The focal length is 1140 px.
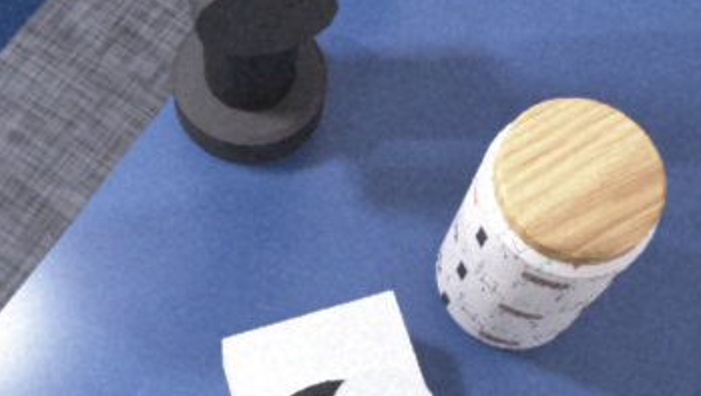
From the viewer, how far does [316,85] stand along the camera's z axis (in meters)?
0.642

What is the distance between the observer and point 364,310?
57.3 cm

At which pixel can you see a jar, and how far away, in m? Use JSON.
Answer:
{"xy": [549, 222], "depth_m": 0.496}

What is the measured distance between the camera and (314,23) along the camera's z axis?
1.750 feet

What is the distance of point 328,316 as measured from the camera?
1.871 feet

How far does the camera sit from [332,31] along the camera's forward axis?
69.7 centimetres

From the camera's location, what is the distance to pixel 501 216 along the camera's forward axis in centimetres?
51.2

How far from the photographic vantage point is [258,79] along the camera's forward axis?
598 mm
